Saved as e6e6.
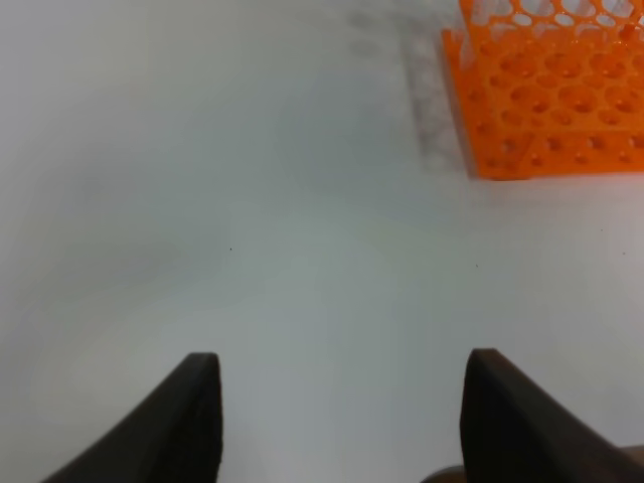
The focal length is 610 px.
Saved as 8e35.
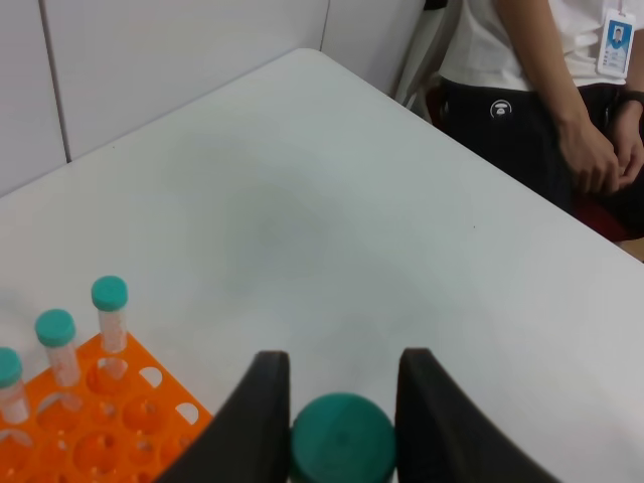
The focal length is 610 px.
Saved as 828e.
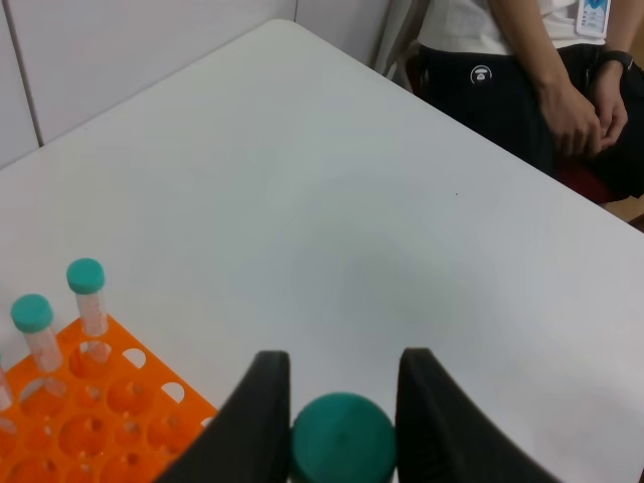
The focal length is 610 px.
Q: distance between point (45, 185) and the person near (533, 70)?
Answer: About 29.5 inches.
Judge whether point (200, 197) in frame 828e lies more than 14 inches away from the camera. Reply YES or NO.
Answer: YES.
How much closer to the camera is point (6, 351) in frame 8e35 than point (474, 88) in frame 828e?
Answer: 26.4 inches.
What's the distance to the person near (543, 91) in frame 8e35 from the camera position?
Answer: About 38.1 inches.
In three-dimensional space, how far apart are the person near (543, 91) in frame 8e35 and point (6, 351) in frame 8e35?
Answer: About 34.3 inches.
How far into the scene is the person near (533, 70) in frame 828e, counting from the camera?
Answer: About 38.1 inches.
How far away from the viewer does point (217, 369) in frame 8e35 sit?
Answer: About 18.5 inches.
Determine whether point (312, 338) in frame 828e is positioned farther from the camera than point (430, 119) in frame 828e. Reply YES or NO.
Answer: NO.
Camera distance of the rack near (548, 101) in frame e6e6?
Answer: About 18.4 inches.
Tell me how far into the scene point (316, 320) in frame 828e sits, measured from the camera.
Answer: About 19.8 inches.
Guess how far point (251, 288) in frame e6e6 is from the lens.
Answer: About 16.0 inches.
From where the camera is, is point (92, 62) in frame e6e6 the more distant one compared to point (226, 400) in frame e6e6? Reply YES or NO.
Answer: YES.
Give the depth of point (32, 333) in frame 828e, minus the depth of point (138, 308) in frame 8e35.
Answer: -5.6 inches.
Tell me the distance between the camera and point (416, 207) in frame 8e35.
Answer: About 24.7 inches.
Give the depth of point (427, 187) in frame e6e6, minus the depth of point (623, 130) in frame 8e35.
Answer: -22.2 inches.
